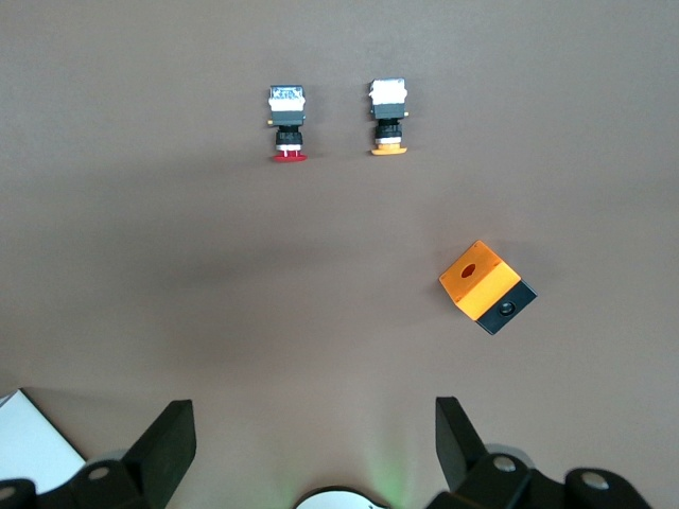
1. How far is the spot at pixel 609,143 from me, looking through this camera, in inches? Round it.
Approximately 19 in.
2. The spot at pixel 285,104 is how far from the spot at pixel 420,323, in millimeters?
Around 325 mm.
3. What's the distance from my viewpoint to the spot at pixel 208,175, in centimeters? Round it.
Around 47 cm.
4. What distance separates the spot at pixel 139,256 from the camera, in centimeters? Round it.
50 cm or so.
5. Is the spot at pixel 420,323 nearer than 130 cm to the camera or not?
Yes.
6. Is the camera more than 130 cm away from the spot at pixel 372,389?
No.
